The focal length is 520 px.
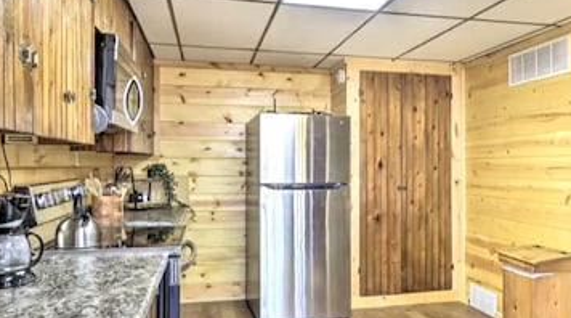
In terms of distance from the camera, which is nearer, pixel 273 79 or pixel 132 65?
pixel 132 65

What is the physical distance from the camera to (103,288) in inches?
64.8

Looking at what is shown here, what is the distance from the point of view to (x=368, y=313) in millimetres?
4385

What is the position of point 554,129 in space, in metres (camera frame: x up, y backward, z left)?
(0.20, -3.38, -1.84)

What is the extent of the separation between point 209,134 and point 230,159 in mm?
306

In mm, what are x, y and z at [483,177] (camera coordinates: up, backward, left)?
(-156, -4327, -1701)

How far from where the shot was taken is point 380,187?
4.60m

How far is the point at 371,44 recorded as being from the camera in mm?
3862

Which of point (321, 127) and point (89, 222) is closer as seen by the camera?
point (89, 222)

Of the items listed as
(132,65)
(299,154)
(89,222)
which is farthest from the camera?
(299,154)

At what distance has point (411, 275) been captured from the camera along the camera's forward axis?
4.63m

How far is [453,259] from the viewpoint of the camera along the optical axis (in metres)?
4.68

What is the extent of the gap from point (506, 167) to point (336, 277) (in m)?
1.61

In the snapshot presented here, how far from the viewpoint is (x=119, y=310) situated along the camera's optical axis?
4.64 feet

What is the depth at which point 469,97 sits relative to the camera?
457 cm

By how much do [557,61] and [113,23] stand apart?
2.81m

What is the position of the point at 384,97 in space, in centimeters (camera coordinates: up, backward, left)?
(56, -457, -90)

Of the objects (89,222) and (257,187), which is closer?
(89,222)

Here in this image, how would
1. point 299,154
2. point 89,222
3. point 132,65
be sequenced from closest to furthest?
point 89,222 < point 132,65 < point 299,154

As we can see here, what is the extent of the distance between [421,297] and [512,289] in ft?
4.59

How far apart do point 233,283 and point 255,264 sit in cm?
67

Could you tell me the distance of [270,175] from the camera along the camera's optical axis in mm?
4172

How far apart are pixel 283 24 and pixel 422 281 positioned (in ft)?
8.77
